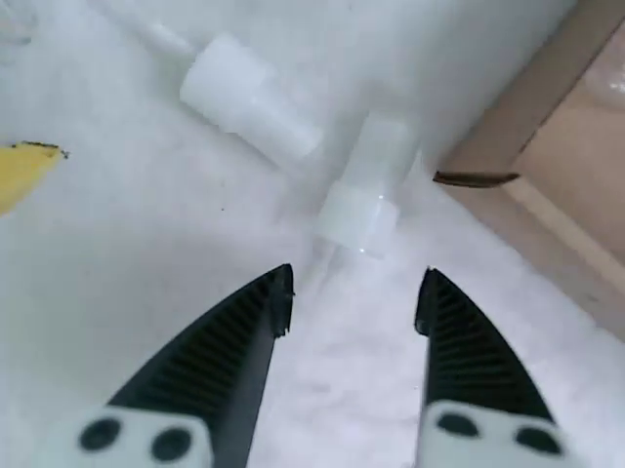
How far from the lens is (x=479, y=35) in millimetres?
142

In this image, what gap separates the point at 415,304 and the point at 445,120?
0.06 meters

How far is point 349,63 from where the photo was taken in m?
0.14

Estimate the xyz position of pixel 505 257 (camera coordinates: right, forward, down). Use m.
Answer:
(0.063, 0.149, 0.008)

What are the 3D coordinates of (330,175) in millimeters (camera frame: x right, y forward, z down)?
(4, 145, -20)

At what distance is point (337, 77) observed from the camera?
142 mm

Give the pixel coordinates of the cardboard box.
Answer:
(517, 147)

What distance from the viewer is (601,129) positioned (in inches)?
5.68

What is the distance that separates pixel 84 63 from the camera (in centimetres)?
13.9

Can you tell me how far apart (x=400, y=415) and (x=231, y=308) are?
0.261 ft

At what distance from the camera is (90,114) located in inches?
5.56

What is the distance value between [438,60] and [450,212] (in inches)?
1.93

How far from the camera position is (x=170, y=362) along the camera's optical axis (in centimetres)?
9.4

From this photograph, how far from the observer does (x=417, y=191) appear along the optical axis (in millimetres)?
147
